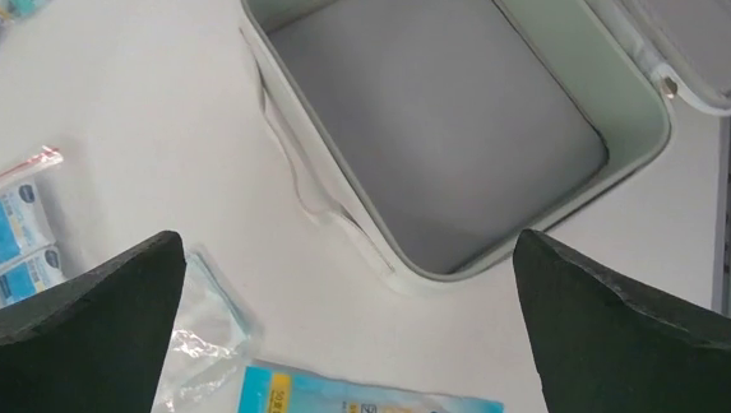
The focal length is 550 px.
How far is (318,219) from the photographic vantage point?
0.392 meters

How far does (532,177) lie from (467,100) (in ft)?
0.257

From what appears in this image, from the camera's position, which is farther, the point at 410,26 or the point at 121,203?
the point at 410,26

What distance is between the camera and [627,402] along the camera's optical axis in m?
0.092

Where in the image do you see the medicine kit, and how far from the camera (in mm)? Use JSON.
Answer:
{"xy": [435, 116], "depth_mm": 421}

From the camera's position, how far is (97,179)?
383 mm

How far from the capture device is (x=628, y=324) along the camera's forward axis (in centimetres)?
9.1

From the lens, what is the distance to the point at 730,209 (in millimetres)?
472

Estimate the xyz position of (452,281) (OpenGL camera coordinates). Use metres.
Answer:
(0.049, -0.042, -0.317)

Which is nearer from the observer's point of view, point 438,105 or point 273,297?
point 273,297

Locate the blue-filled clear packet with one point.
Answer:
[13, 231]

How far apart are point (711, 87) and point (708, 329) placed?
0.340 m

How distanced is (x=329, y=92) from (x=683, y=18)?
271mm

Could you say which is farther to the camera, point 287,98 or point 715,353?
point 287,98

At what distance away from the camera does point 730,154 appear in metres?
0.485

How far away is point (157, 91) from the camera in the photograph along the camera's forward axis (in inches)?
15.93

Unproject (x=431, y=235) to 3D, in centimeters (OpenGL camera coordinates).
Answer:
(4.7, -2.0, -39.8)

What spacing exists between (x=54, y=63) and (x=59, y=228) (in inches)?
5.12

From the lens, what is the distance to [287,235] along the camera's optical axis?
0.390 meters
